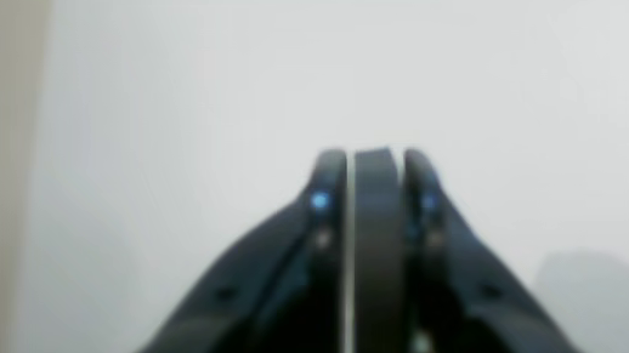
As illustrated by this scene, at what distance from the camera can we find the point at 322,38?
21.6 cm

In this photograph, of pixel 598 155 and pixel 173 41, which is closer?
pixel 598 155

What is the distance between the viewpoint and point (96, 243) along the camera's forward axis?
234 mm

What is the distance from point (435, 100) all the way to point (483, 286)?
0.121 m

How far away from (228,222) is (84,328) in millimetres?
64

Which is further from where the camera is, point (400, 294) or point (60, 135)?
point (60, 135)

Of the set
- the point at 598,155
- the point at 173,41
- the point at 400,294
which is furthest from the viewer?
the point at 173,41

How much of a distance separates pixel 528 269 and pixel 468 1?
0.083 metres

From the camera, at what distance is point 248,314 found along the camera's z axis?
0.266 ft

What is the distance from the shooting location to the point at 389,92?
205 millimetres

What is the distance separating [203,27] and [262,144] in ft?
0.157

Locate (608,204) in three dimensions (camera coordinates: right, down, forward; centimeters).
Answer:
(8.2, 0.8, 17.7)

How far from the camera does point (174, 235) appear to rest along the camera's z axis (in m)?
0.224

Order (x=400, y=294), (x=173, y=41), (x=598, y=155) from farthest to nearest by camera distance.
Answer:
(x=173, y=41) > (x=598, y=155) > (x=400, y=294)

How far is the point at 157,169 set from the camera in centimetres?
23.0

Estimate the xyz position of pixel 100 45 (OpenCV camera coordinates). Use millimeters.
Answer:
(-76, -46, 246)

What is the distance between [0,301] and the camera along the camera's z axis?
24.4 cm

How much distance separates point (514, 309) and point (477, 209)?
0.112 m

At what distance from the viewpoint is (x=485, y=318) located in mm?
78

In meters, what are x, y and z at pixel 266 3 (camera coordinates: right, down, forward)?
(-0.015, -0.057, 0.226)

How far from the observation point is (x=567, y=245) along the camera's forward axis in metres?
0.178

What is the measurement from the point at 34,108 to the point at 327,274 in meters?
0.191

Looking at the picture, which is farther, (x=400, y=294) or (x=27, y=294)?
(x=27, y=294)
